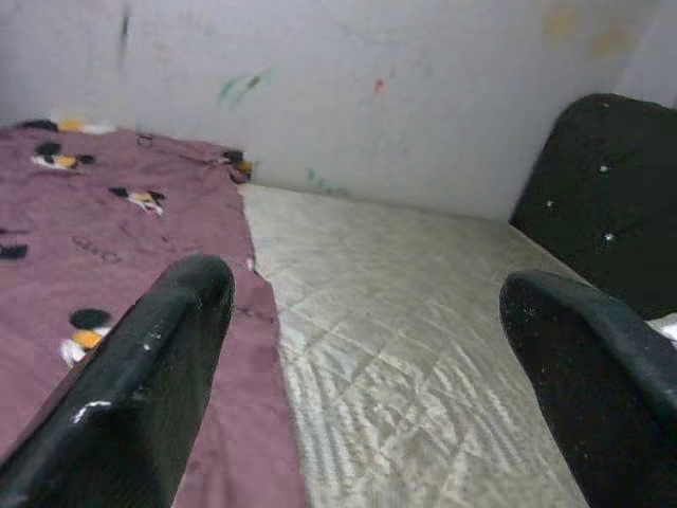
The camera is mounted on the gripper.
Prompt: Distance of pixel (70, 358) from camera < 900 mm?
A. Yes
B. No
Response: A

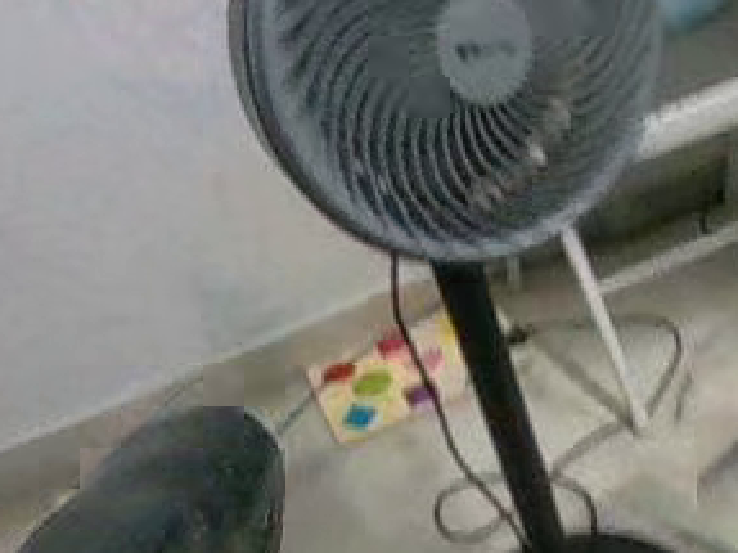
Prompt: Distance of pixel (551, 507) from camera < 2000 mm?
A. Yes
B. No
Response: A

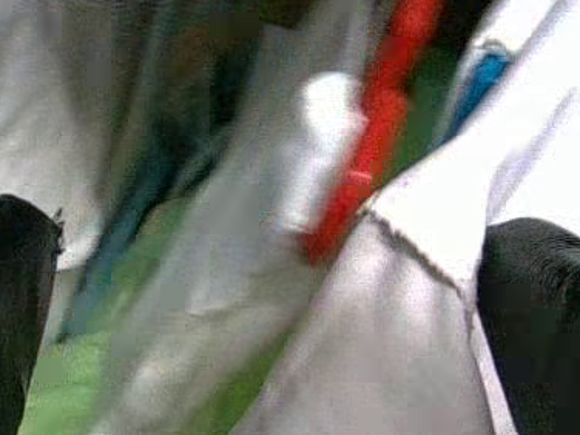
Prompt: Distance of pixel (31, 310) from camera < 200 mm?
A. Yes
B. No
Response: A

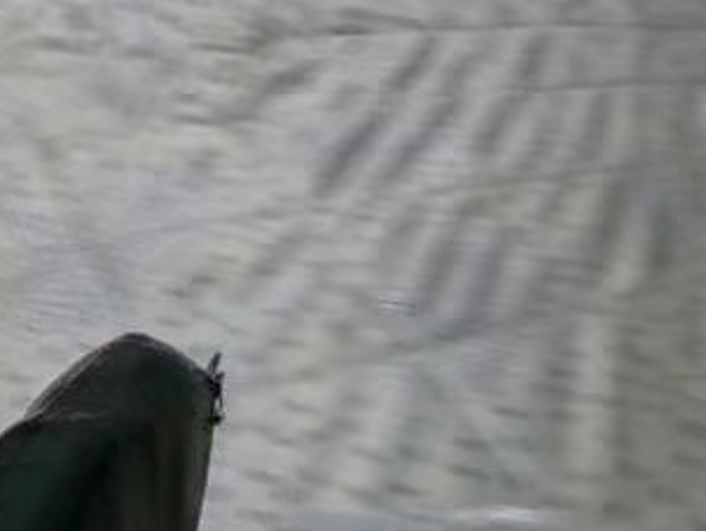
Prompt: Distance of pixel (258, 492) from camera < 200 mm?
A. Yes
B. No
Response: B

